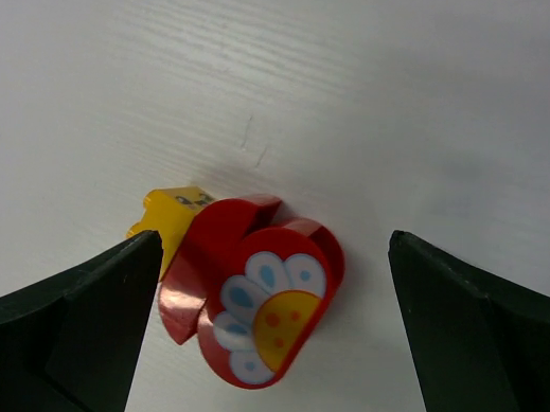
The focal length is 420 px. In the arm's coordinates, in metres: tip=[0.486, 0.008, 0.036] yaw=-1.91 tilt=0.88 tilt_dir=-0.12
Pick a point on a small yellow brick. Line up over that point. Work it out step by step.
Small yellow brick: pixel (169, 217)
Going straight down, the gripper lands at: (274, 239)
Gap right in the picture ≈ -0.043 m
Gap up in the picture ≈ 0.007 m
Picture right, in the arm's axes = (cos(yaw), sin(yaw)) = (cos(-1.91), sin(-1.91)) = (-0.333, -0.943)
Picture up, in the arm's axes = (-sin(yaw), cos(yaw)) = (0.943, -0.333)
Move = gap right · picture right + gap up · picture up = -0.043 · (-0.333, -0.943) + 0.007 · (0.943, -0.333) = (0.021, 0.038) m
Target = tip + move = (0.486, 0.008) + (0.021, 0.038) = (0.507, 0.046) m
Length of the move = √(0.021² + 0.038²) = 0.043 m
Lined up to begin with (within 0.02 m)? 0.043 ≥ 0.02, so no
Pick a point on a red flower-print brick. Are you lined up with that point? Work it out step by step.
Red flower-print brick: pixel (266, 316)
Going straight down, the gripper lands at: (274, 239)
Gap right in the picture ≈ -0.003 m
Gap up in the picture ≈ -0.029 m
Picture right, in the arm's axes = (cos(yaw), sin(yaw)) = (cos(-1.91), sin(-1.91)) = (-0.333, -0.943)
Picture up, in the arm's axes = (-sin(yaw), cos(yaw)) = (0.943, -0.333)
Move = gap right · picture right + gap up · picture up = -0.003 · (-0.333, -0.943) + (-0.029) · (0.943, -0.333) = (-0.026, 0.012) m
Target = tip + move = (0.486, 0.008) + (-0.026, 0.012) = (0.460, 0.020) m
Length of the move = √((-0.026)² + 0.012²) = 0.029 m
Lined up (within 0.02 m)? 0.029 ≥ 0.02, so no
